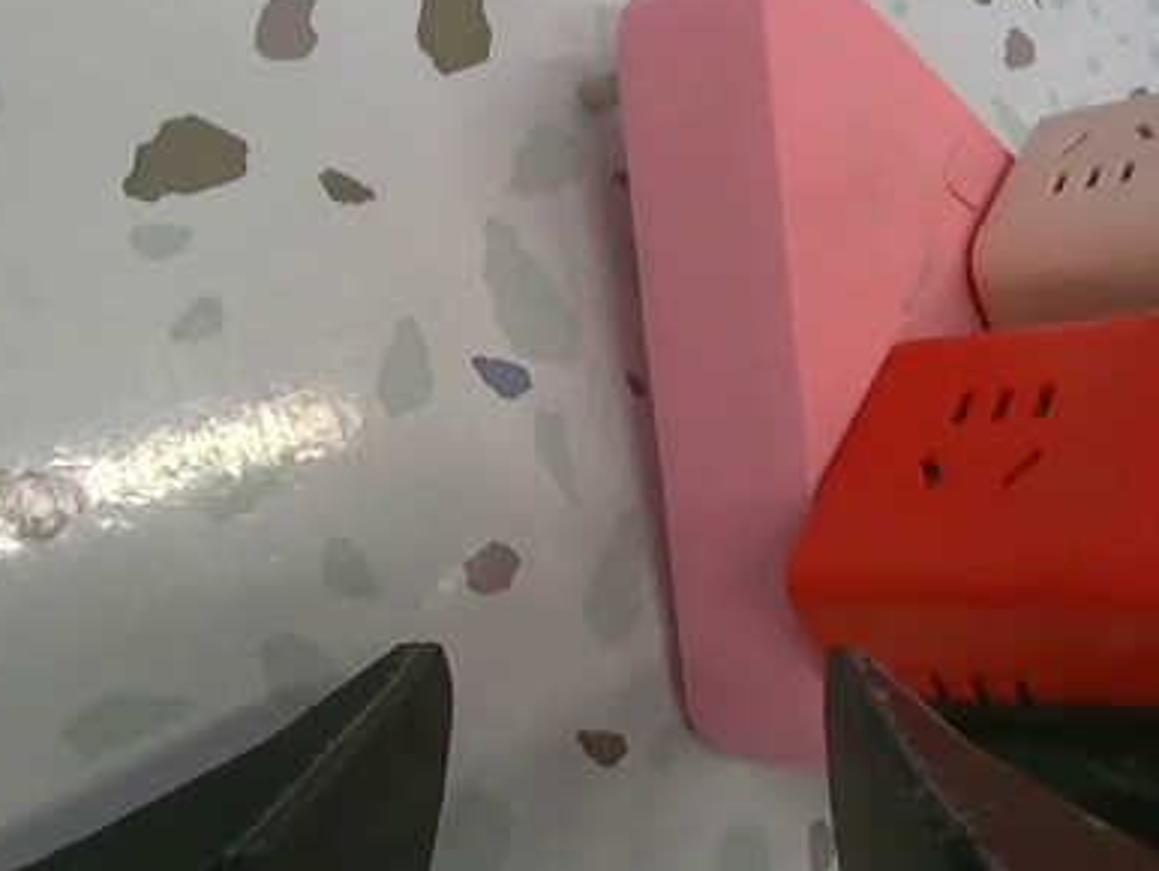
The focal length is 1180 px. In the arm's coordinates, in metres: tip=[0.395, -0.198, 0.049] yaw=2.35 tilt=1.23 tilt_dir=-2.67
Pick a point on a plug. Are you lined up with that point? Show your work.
Plug: at (1061, 509)
Going straight down, the gripper lands at: (467, 692)
Offset right in the image ≈ 0.041 m
Offset up in the image ≈ 0.020 m
Image right, in the arm's axes = (cos(yaw), sin(yaw)) = (cos(2.35), sin(2.35)) = (-0.703, 0.711)
Image up, in the arm's axes = (-sin(yaw), cos(yaw)) = (-0.711, -0.703)
Move = offset right · image right + offset up · image up = 0.041 · (-0.703, 0.711) + 0.020 · (-0.711, -0.703) = (-0.043, 0.015) m
Target = tip + move = (0.395, -0.198) + (-0.043, 0.015) = (0.352, -0.183) m
Distance to move = √((-0.043)² + 0.015²) = 0.046 m
Lined up (within 0.02 m)? 0.046 ≥ 0.02, so no
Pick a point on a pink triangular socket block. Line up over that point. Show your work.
Pink triangular socket block: at (815, 178)
Going straight down, the gripper lands at: (467, 692)
Offset right in the image ≈ 0.032 m
Offset up in the image ≈ 0.079 m
Image right, in the arm's axes = (cos(yaw), sin(yaw)) = (cos(2.35), sin(2.35)) = (-0.703, 0.711)
Image up, in the arm's axes = (-sin(yaw), cos(yaw)) = (-0.711, -0.703)
Move = offset right · image right + offset up · image up = 0.032 · (-0.703, 0.711) + 0.079 · (-0.711, -0.703) = (-0.079, -0.033) m
Target = tip + move = (0.395, -0.198) + (-0.079, -0.033) = (0.316, -0.231) m
Distance to move = √((-0.079)² + (-0.033)²) = 0.086 m
Already lined up (within 0.02 m)? 0.086 ≥ 0.02, so no
